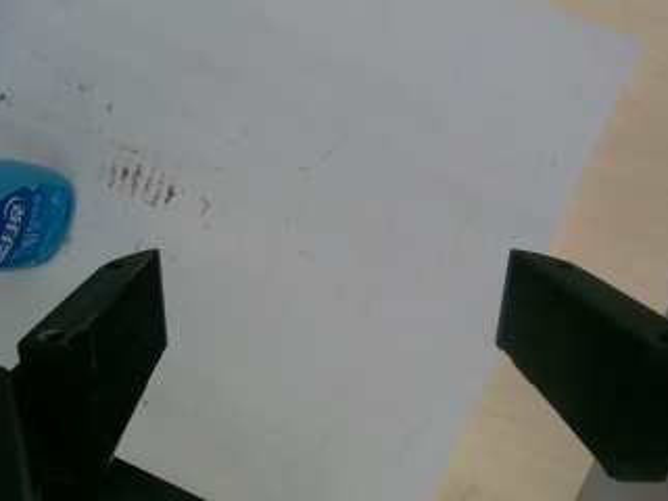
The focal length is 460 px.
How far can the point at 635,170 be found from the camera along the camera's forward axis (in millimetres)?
390

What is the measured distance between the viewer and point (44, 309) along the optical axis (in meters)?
0.386

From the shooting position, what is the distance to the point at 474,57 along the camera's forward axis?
1.265 ft

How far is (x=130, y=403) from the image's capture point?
8.1 cm

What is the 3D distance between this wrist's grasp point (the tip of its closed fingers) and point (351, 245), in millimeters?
276

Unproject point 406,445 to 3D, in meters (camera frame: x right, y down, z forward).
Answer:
(0.060, 0.166, 0.393)

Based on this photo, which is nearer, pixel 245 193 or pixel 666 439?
pixel 666 439

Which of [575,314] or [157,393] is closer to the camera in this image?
[575,314]

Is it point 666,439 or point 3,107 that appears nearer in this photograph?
point 666,439

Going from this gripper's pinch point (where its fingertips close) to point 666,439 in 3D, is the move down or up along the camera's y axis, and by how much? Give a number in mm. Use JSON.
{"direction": "down", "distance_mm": 23}

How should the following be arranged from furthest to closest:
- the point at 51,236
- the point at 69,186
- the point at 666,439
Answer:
the point at 69,186
the point at 51,236
the point at 666,439

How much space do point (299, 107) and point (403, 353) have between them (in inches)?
8.92

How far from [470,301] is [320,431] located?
0.169 meters

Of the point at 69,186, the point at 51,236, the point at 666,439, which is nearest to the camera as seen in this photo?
the point at 666,439

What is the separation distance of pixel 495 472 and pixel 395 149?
11.34 inches

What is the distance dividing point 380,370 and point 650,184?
265 millimetres

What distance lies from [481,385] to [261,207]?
0.237 meters

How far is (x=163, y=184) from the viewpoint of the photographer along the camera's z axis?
0.384m

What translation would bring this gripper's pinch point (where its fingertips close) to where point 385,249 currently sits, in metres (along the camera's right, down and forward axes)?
(0.044, -0.007, 0.275)

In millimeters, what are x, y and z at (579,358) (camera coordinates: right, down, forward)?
(43, 19, 84)

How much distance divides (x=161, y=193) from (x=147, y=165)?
0.090ft

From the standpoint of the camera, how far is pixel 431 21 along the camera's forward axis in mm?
384

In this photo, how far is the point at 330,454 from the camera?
392 mm

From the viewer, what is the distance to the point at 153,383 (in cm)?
38.9

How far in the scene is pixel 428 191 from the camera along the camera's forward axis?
387 millimetres

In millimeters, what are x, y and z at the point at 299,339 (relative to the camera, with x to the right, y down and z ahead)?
(-30, 76, 389)

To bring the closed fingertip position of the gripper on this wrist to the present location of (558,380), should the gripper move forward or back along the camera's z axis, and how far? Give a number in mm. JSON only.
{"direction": "back", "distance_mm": 23}
